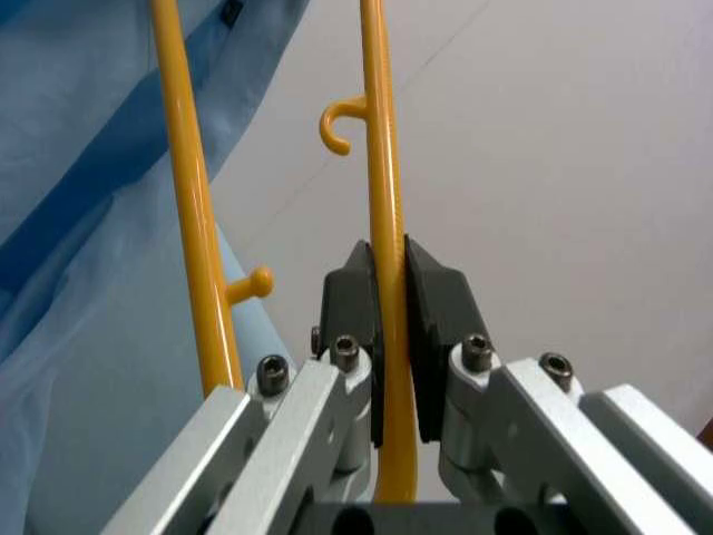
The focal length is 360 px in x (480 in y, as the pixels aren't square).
1. Not the pixel distance, the real one: how far is the surface at 651,152 from the surface at 130,351?
roughly 38.8 inches
2. How far is the surface at 300,117 from me, looking through this camera?
roughly 28.8 inches
3. Which sits further from the lens, the surface at 130,351 or the surface at 651,152?
the surface at 651,152
4. I'd like the distance from the camera to the surface at 560,329.
roughly 25.7 inches
5. Camera-to-surface at 624,348 range?
roughly 25.3 inches
